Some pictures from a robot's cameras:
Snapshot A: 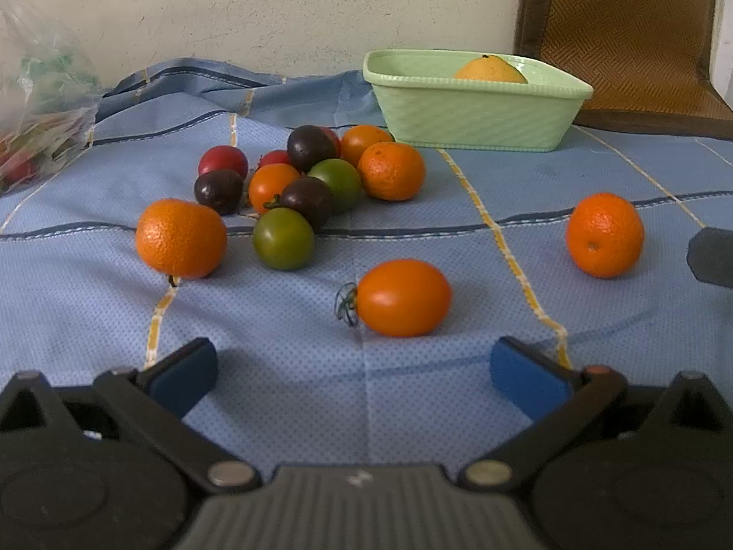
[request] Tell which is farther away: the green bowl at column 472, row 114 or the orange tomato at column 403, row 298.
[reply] The green bowl sits farther back.
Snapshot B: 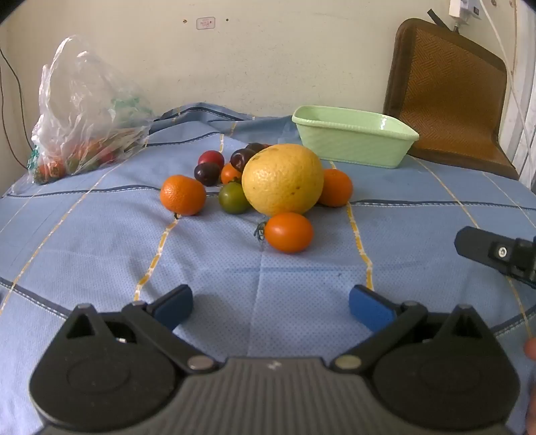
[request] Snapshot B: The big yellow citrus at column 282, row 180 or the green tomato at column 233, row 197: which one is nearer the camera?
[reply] The big yellow citrus is closer.
